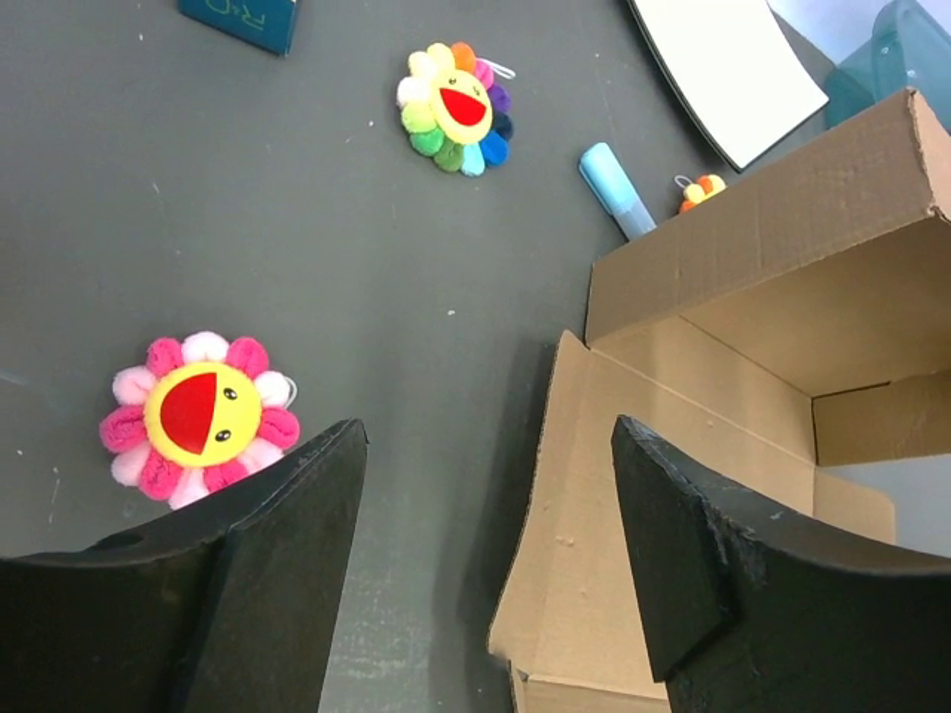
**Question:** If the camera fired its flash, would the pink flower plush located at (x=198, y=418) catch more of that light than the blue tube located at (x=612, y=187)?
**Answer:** Yes.

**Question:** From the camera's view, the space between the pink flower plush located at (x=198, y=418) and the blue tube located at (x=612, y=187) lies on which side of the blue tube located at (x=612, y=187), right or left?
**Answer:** Left.

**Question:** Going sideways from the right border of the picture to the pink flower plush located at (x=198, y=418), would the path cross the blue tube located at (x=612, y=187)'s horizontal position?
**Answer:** Yes.

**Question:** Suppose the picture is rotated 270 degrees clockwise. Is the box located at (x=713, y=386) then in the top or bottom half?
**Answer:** Top.

